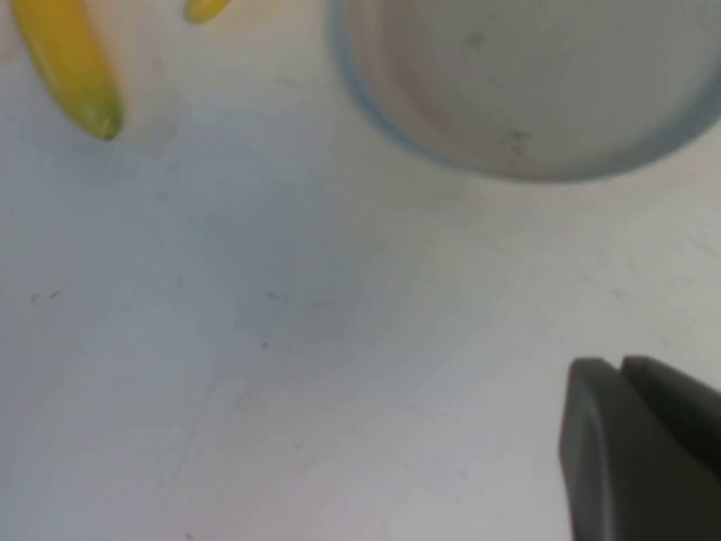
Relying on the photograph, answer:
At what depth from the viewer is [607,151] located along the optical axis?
30.3 centimetres

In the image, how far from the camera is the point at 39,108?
0.378 meters

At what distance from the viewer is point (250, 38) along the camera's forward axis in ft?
1.172

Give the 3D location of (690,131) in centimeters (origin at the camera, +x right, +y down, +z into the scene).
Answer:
(14.1, -6.5, 29.3)

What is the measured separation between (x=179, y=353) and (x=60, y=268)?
8.3cm

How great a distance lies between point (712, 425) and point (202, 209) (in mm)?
287

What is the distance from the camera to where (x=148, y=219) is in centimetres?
35.0

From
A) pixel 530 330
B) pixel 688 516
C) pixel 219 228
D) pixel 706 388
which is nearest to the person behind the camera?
pixel 688 516

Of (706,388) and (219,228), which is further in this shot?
(219,228)

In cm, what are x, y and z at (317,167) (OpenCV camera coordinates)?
(-2.0, -5.8, 33.4)

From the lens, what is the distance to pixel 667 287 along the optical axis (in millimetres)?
288

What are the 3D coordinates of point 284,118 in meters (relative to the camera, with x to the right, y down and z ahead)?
(-0.037, -0.083, 0.344)

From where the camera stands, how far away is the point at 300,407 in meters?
0.314

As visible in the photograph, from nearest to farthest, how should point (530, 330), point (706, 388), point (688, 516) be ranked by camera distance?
point (688, 516)
point (706, 388)
point (530, 330)

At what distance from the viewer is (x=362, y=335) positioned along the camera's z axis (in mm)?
314

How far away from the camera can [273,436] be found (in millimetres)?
314

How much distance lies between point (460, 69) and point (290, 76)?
3.37 inches

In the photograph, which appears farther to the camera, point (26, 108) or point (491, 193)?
point (26, 108)

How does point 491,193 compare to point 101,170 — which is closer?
point 491,193

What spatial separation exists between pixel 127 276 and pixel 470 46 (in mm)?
203

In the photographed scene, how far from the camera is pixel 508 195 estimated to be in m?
0.312

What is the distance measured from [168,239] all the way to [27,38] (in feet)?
0.412

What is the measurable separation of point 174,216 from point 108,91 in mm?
70
